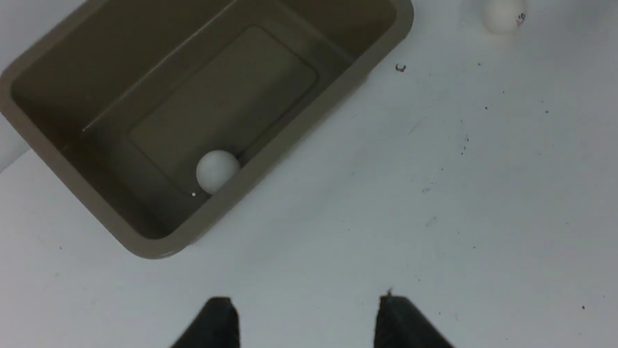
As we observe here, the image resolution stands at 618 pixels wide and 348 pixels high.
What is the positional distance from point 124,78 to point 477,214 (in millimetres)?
351

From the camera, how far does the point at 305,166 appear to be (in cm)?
56.6

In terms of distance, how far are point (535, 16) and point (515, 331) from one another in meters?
0.305

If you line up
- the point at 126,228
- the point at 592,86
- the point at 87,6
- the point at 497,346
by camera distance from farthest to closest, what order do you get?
1. the point at 592,86
2. the point at 87,6
3. the point at 497,346
4. the point at 126,228

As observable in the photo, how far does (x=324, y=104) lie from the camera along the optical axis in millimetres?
483

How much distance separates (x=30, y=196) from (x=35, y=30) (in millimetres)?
153

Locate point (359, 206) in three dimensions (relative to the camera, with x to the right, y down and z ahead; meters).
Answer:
(0.044, 0.029, 0.547)

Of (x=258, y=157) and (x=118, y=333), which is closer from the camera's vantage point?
(x=258, y=157)

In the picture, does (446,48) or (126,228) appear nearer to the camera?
(126,228)

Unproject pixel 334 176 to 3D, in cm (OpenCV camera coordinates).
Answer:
(2.3, 0.2, 56.0)

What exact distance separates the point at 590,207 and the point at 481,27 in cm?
20.1

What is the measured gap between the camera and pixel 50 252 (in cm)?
54.9

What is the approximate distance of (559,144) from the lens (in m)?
0.559

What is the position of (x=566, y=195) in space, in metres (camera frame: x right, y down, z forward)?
(0.219, 0.018, 0.539)

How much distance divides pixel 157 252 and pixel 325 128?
0.680 feet

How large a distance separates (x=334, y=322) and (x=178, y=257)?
0.146m

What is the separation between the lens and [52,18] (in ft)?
1.732

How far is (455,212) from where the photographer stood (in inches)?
21.23

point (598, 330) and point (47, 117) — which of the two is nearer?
point (598, 330)

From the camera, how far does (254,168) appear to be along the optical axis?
46.3 cm

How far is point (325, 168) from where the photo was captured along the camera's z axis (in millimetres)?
564

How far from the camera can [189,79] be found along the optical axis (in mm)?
610

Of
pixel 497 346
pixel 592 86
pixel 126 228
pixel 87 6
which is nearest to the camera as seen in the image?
pixel 126 228
